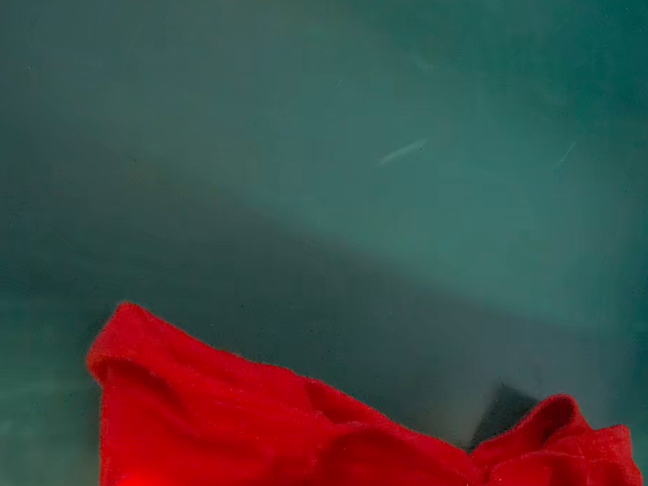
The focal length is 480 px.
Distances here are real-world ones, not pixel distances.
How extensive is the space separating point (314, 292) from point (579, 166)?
0.15 meters

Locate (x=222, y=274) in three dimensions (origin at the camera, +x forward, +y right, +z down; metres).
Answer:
(0.156, -0.033, 0.011)

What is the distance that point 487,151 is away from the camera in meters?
0.21

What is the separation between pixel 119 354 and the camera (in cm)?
12.6

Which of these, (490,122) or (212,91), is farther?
(490,122)

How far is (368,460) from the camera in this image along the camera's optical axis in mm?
155

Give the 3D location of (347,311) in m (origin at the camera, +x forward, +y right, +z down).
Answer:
(0.177, 0.009, 0.025)

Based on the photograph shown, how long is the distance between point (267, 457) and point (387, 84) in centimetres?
13.2

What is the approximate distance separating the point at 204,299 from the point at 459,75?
5.21 inches

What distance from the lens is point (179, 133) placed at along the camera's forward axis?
152 millimetres

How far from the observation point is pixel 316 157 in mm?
174

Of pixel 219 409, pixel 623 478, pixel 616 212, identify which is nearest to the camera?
pixel 219 409

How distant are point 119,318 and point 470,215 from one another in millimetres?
144

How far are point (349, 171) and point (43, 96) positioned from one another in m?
0.10

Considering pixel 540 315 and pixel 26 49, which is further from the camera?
pixel 540 315

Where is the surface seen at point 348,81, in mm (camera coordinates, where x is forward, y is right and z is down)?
(181, 9, -52)

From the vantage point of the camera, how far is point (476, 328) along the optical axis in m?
0.21

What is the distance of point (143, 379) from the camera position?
131 millimetres

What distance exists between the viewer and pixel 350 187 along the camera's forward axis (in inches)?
7.05

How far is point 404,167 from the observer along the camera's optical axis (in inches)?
7.52

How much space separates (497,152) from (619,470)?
140 mm

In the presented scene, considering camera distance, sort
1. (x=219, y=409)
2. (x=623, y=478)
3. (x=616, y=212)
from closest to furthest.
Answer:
(x=219, y=409)
(x=623, y=478)
(x=616, y=212)

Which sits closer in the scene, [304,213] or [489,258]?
[304,213]
